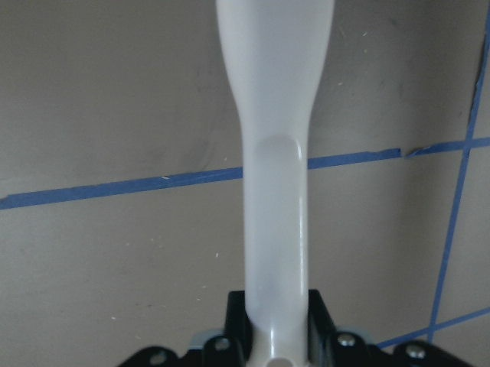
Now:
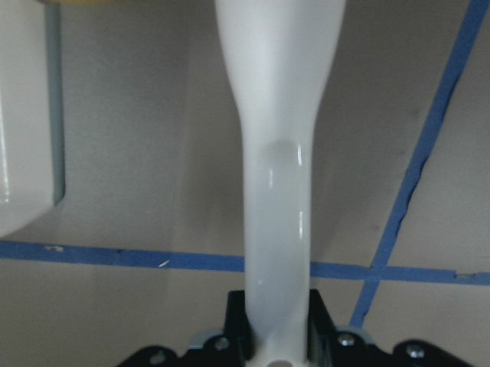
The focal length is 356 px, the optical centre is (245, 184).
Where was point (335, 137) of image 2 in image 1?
out of view
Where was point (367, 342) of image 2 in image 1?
on the gripper
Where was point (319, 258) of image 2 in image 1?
out of view
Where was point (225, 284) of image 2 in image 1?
out of view
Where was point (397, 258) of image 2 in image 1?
out of view
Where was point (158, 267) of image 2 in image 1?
out of view
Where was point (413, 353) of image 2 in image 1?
on the gripper
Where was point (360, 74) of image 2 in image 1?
out of view
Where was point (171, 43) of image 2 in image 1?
out of view
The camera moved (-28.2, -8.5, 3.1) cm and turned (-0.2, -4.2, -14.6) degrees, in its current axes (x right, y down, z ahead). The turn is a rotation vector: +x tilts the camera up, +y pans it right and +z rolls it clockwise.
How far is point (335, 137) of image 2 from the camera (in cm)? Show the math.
Same point in image 1: out of view, so can't triangulate
Depth ≈ 16.8 cm
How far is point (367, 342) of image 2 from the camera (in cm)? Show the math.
Same point in image 1: it moves with the camera, so can't triangulate
Depth ≈ 11.3 cm
